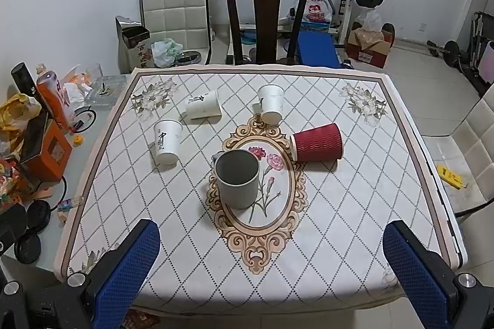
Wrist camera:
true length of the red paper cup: 4.5 inches
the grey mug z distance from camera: 20.9 inches
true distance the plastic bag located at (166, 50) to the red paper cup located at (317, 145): 44.9 inches
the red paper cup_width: 2.9 inches
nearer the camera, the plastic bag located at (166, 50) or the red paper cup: the red paper cup
